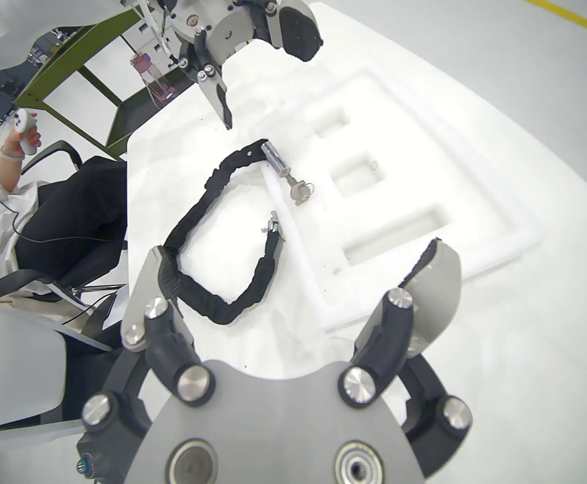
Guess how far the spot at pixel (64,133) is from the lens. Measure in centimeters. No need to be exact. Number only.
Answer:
254
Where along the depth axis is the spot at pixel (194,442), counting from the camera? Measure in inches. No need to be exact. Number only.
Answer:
2
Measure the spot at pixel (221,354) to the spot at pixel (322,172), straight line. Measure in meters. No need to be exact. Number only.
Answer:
0.26
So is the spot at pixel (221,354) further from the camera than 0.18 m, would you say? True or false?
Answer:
true
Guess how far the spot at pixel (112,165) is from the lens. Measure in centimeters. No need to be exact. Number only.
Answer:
57
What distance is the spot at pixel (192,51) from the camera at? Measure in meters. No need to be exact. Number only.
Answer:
0.20
